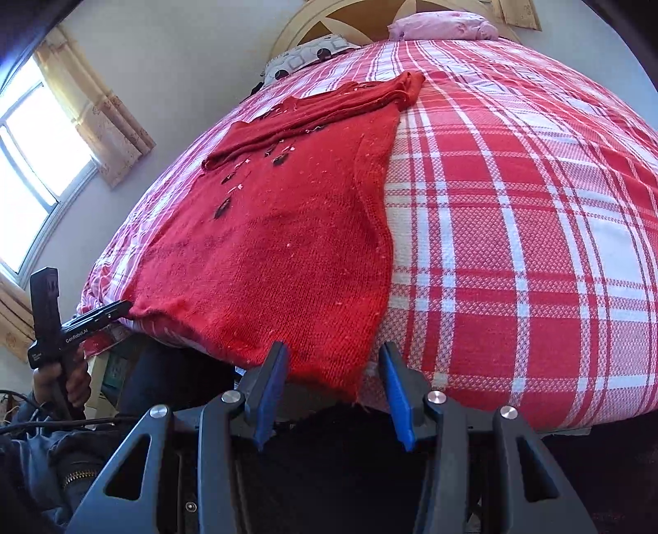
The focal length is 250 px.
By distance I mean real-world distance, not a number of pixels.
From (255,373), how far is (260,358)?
48 millimetres

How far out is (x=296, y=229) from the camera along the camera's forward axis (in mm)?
178

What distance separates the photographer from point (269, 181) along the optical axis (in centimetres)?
24.1

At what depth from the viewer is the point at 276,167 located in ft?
0.852

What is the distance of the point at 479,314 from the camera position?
10.9 centimetres

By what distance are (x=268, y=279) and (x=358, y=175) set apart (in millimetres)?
92

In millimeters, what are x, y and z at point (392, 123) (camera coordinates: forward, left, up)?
(204, -59, 155)

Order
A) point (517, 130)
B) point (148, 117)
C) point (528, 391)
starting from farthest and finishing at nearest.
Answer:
point (148, 117) → point (517, 130) → point (528, 391)

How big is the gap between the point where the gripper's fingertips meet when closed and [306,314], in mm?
27

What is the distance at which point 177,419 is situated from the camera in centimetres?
6.5

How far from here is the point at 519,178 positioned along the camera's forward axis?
125 mm

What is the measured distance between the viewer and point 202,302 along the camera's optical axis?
18.3 cm

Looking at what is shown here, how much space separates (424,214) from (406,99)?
199 millimetres

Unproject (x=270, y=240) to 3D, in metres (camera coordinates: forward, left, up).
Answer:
(0.182, 0.045, 0.031)

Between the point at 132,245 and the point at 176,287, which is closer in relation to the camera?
the point at 176,287

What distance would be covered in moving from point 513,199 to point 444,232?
5.5 cm

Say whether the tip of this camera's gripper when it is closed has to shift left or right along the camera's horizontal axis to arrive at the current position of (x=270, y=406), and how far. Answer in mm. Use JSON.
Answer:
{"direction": "left", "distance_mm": 23}

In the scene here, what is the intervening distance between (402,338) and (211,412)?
93mm

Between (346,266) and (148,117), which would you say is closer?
(346,266)

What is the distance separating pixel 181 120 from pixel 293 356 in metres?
2.090

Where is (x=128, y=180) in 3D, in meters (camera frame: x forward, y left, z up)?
(1.121, 1.291, 0.654)

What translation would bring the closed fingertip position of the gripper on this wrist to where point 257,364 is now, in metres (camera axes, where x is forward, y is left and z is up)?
(0.007, 0.044, -0.011)

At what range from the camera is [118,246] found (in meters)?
0.466

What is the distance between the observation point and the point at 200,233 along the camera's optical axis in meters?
0.251

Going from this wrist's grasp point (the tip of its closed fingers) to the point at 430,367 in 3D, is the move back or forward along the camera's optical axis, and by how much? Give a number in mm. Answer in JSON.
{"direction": "back", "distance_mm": 20}

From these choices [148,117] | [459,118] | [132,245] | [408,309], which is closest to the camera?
[408,309]

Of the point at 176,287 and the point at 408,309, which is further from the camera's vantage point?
the point at 176,287
